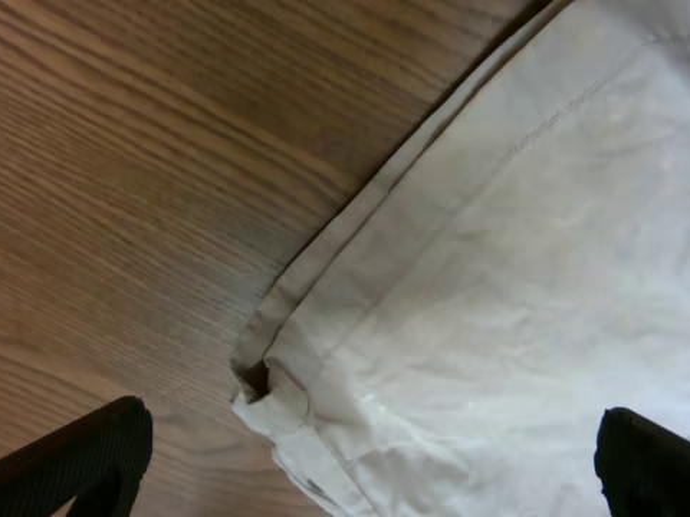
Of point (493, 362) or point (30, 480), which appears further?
point (493, 362)

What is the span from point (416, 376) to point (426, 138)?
116mm

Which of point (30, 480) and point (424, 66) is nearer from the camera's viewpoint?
point (30, 480)

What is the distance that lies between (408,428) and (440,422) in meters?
0.017

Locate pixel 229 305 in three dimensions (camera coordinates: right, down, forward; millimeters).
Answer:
(-55, 23, 230)

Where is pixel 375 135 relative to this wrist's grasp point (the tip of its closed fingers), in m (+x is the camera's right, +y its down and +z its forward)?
(0.007, -0.084, 0.096)

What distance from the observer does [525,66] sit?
0.173 meters

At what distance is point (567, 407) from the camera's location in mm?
224

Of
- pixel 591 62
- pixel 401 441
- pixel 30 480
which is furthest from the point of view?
pixel 401 441

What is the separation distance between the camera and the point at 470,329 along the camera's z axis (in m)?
0.216

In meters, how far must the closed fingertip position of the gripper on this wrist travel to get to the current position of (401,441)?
0.164

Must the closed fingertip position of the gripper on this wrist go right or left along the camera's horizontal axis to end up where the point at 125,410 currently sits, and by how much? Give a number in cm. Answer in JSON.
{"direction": "left", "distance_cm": 4.7}

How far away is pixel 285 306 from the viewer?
22.6 centimetres

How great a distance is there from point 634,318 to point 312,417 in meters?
0.165

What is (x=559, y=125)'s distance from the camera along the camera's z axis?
17.9 centimetres

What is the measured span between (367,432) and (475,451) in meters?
0.058

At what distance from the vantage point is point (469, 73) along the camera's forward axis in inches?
7.01

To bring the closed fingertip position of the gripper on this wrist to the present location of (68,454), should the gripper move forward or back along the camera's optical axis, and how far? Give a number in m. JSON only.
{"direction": "back", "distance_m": 0.021}

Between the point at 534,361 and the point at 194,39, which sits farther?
the point at 534,361

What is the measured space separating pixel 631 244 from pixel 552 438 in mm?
109

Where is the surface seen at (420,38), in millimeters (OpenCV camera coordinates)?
(29, -84, 175)

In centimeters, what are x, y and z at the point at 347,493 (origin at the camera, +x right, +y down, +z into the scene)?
(0.2, 13.2, 26.1)

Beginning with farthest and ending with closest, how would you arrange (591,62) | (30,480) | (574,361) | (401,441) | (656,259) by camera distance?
(401,441) → (574,361) → (656,259) → (591,62) → (30,480)

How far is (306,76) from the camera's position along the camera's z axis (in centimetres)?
18.6

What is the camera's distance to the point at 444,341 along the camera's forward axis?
22.1cm

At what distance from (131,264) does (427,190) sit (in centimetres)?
14.4

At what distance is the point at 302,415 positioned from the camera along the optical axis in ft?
0.814
